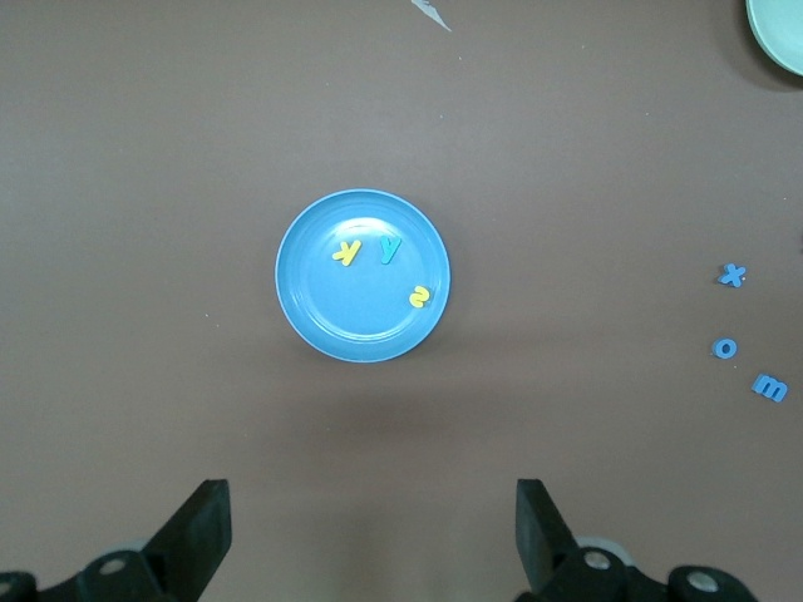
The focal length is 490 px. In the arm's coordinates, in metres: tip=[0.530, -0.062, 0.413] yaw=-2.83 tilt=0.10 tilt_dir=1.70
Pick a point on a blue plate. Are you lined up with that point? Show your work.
Blue plate: pixel (364, 276)
Where the gripper would land: (402, 294)
Gap right in the picture ≈ -0.044 m
Gap up in the picture ≈ 0.021 m
Picture right, in the arm's axes = (cos(yaw), sin(yaw)) = (cos(-2.83), sin(-2.83)) = (-0.952, -0.307)
Picture up, in the arm's axes = (-sin(yaw), cos(yaw)) = (0.307, -0.952)
Move = gap right * picture right + gap up * picture up = -0.044 * (-0.952, -0.307) + 0.021 * (0.307, -0.952) = (0.048, -0.006) m
New position = tip + move = (0.530, -0.062) + (0.048, -0.006) = (0.578, -0.068) m
Length of the move = sqrt(0.048^2 + (-0.006)^2) = 0.048 m
Lined up (within 0.02 m)? 0.048 >= 0.02, so no
